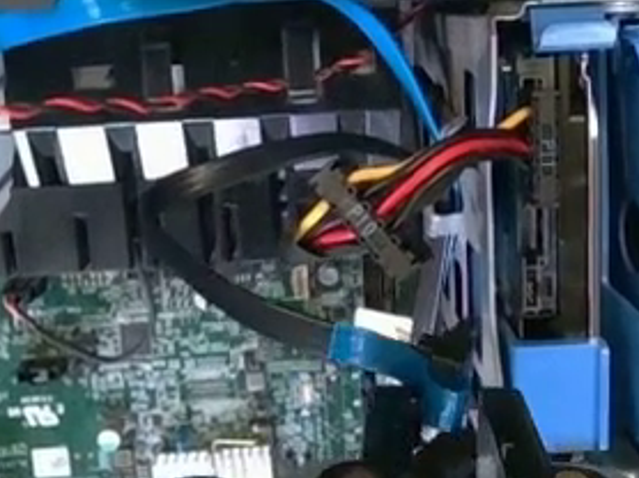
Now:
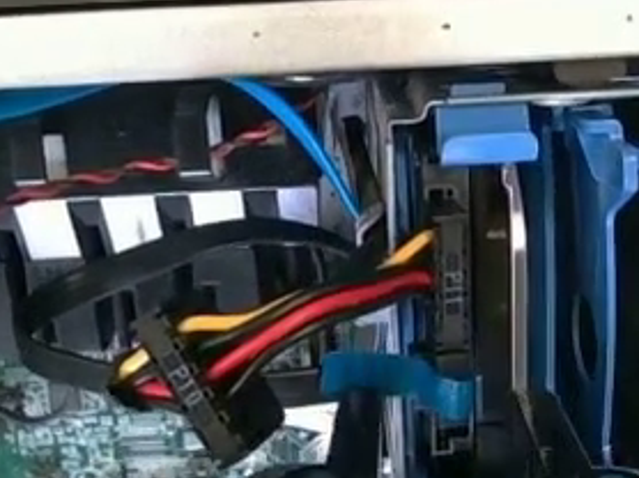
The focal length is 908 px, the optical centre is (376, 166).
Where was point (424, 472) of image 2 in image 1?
[511, 329]
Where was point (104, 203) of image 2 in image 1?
[216, 124]
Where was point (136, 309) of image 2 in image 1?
[234, 224]
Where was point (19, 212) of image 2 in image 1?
[140, 132]
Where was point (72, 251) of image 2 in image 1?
[182, 171]
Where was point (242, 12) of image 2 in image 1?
out of view
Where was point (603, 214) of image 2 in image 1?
out of view
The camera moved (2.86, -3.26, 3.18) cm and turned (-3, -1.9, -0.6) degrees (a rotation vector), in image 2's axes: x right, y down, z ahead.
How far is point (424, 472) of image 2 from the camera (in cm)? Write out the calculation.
Same point in image 1: (511, 329)
Lens distortion: small
Without the rotation = (511, 329) rotated by (3, 1.9, 0.6) degrees = (539, 283)
Shift in y = 283 − 472 = -189 px
Pixels from centre = 283 − 166 = 117 px
Depth = (focal length × move down − pixels from centre × move ahead) / shift = (908 × (-3.26) − 117 × 3.18) / (-189) = (-2960.08 − 372.06) / (-189) = -3332.14 / (-189) = 17.6 cm
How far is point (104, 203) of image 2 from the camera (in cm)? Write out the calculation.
Same point in image 1: (216, 124)
Lens distortion: small
Without the rotation = (216, 124) rotated by (3, 1.9, 0.6) degrees = (247, 75)
Shift in x = 247 − 104 = 143 px
Pixels from centre = 247 − 376 = -129 px
Depth = (focal length × move right − pixels from centre × move ahead) / shift = (908 × 2.86 − (-129) × 3.18) / 143 = (2596.88 − (-410.22)) / 143 = 3007.1 / 143 = 21.0 cm
